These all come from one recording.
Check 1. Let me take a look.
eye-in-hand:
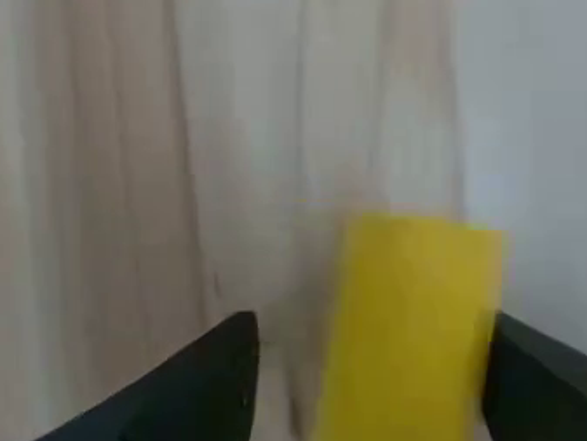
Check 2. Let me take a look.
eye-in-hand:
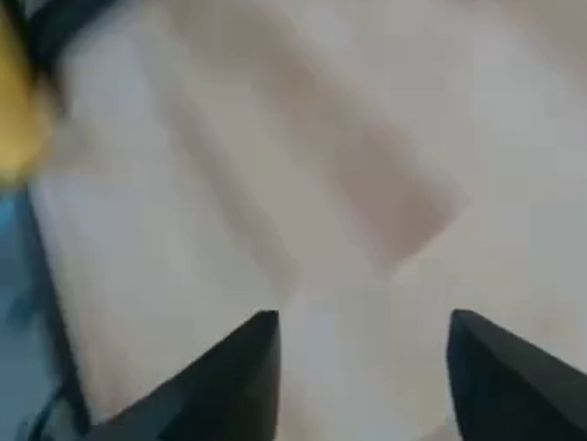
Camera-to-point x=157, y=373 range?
32.0 centimetres

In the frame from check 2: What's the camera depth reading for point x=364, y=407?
25.5 centimetres

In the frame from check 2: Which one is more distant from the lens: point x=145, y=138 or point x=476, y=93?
Point x=145, y=138

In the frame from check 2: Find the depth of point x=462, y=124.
29.9 centimetres

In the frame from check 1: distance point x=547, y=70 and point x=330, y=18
4.3 centimetres

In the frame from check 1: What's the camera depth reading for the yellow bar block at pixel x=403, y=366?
9.6 centimetres

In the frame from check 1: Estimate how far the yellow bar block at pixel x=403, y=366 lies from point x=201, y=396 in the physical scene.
4.0 centimetres

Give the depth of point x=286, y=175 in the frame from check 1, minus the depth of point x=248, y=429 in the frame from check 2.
3.4 centimetres

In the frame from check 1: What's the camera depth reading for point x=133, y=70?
11.1 centimetres

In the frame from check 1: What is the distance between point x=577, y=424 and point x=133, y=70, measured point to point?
9.7 centimetres

